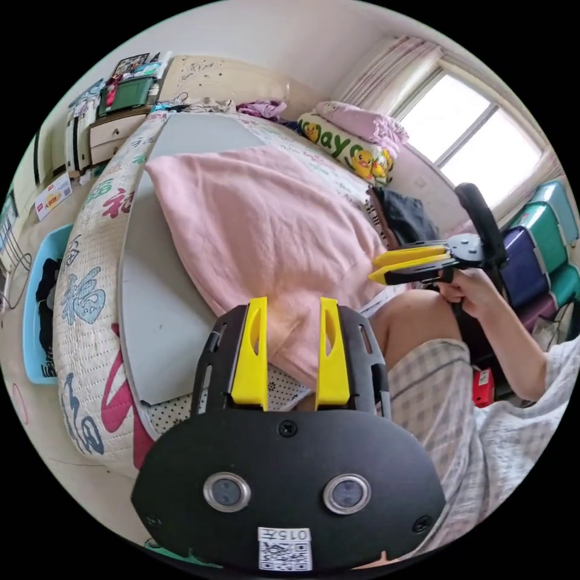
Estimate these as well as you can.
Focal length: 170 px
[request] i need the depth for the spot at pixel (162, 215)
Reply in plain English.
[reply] The range from the camera to the spot at pixel (162, 215) is 19 cm.
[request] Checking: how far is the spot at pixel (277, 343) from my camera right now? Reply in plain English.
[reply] Along the camera's viewing axis, the spot at pixel (277, 343) is 17 cm out.
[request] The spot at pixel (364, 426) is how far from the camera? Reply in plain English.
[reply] The distance from the camera to the spot at pixel (364, 426) comes out to 4 cm.
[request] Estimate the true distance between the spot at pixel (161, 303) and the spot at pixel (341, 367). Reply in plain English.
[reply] The real-world distance between the spot at pixel (161, 303) and the spot at pixel (341, 367) is approximately 19 cm.
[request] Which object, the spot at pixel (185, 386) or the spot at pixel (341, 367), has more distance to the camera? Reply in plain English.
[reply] Between the spot at pixel (185, 386) and the spot at pixel (341, 367), the greater distance from the camera belongs to the spot at pixel (185, 386).
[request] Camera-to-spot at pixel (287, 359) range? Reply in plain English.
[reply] The z-distance from the camera to the spot at pixel (287, 359) is 17 cm.
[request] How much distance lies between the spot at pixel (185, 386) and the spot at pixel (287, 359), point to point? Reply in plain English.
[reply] The spot at pixel (185, 386) and the spot at pixel (287, 359) are 11 cm apart.
